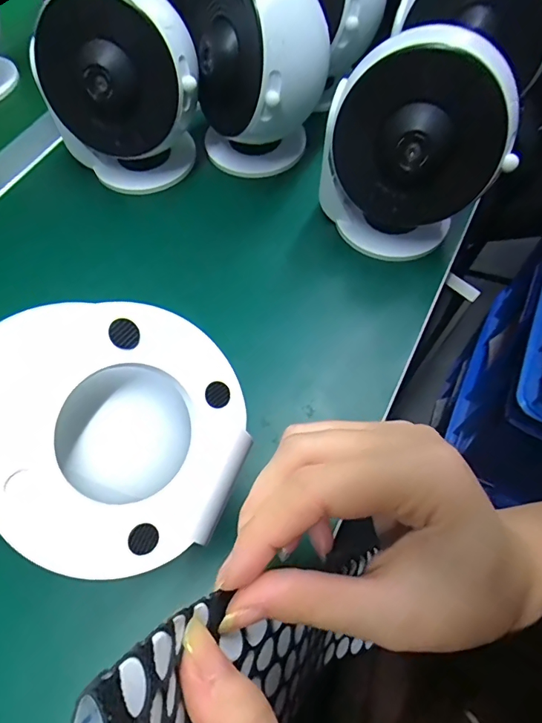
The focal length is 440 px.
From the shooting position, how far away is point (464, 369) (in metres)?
0.819

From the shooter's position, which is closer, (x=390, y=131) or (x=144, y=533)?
(x=144, y=533)

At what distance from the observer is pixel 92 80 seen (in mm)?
286

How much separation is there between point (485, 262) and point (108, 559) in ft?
3.476

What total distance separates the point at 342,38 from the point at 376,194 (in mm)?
150

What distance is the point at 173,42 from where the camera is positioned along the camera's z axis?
0.280 meters

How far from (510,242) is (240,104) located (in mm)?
743

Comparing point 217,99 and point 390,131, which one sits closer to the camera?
point 390,131

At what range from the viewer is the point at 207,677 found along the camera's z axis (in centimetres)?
10.9

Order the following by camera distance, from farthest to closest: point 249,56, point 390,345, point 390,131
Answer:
point 390,345 → point 249,56 → point 390,131

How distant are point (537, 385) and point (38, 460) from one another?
1.510 ft

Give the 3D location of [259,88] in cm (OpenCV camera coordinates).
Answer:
(-0.8, -17.8, 28.6)

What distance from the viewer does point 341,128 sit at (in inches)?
10.48

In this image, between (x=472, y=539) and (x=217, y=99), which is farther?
(x=217, y=99)

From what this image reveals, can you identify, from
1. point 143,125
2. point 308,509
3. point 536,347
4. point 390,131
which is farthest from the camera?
point 536,347

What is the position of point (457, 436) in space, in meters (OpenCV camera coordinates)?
(0.306, 0.122, 0.720)

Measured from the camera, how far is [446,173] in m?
0.261

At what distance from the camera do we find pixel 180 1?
337 millimetres

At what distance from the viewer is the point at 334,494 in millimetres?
124

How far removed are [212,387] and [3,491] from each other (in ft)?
0.233

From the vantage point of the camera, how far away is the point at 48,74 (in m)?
0.296

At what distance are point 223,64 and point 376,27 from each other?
13.9 cm

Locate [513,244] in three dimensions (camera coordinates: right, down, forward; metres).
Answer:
(0.479, -0.231, 0.867)
